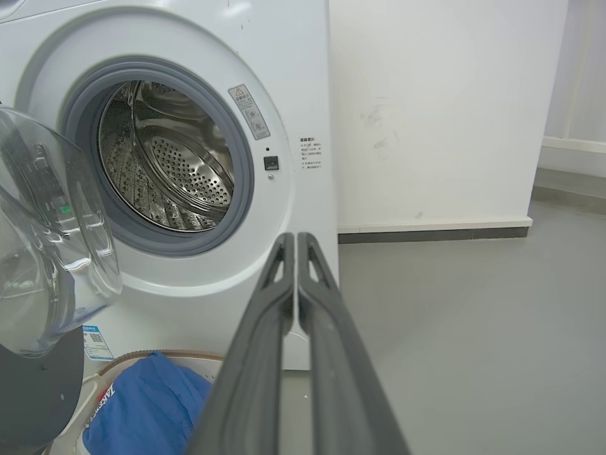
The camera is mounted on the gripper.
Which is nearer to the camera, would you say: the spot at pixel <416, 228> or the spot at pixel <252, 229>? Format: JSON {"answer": "spot at pixel <252, 229>"}
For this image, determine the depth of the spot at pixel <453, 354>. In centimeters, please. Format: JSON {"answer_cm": 72.1}
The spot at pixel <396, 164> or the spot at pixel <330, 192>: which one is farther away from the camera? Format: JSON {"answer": "spot at pixel <396, 164>"}
